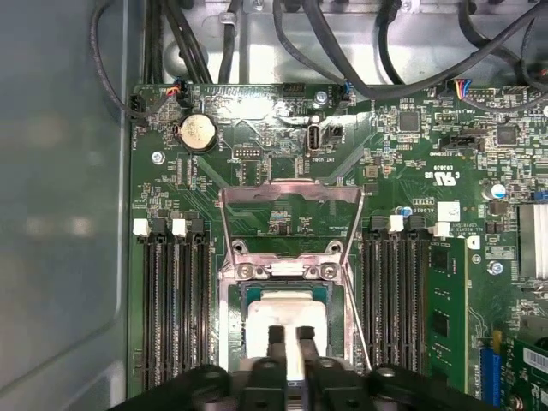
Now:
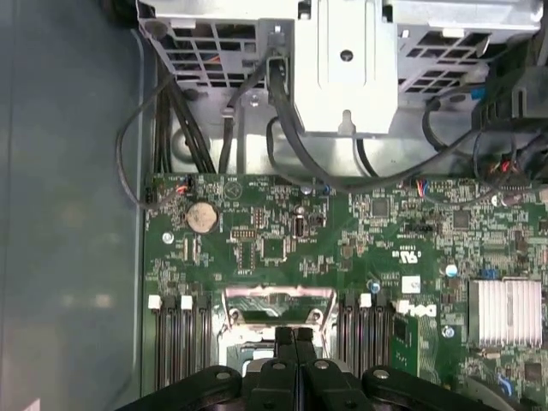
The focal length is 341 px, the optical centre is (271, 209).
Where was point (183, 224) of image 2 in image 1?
[176, 142]
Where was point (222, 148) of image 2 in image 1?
[221, 61]
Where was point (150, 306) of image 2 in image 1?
[136, 232]
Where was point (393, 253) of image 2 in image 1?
[426, 175]
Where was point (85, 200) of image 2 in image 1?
[42, 62]
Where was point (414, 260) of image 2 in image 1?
[452, 182]
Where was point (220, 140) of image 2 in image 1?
[220, 54]
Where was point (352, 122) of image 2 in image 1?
out of view
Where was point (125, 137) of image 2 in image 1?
[104, 26]
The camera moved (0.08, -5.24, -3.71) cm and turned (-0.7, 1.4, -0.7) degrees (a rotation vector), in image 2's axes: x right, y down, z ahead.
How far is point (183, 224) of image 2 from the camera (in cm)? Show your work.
Match in image 1: (176, 142)
Lens distortion: small
Corrected for the turn = (176, 142) rotated by (0.7, -1.4, 0.7) degrees = (168, 136)
Disparity in y = 136 - 224 = -88 px
Pixels from centre = 136 - 209 = -73 px
Depth = (focal length * move down - pixels from centre * move ahead) / disparity = (341 * (-5.24) - (-73) * (-3.71)) / (-88) = (-1786.84 - 270.83) / (-88) = -2057.67 / (-88) = 23.4 cm
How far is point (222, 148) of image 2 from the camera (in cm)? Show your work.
Match in image 1: (221, 61)
Lens distortion: small
Corrected for the turn = (221, 61) rotated by (0.7, -1.4, 0.7) degrees = (214, 55)
Disparity in y = 55 - 148 = -93 px
Pixels from centre = 55 - 209 = -154 px
Depth = (focal length * move down - pixels from centre * move ahead) / disparity = (341 * (-5.24) - (-154) * (-3.71)) / (-93) = (-1786.84 - 571.34) / (-93) = -2358.18 / (-93) = 25.4 cm
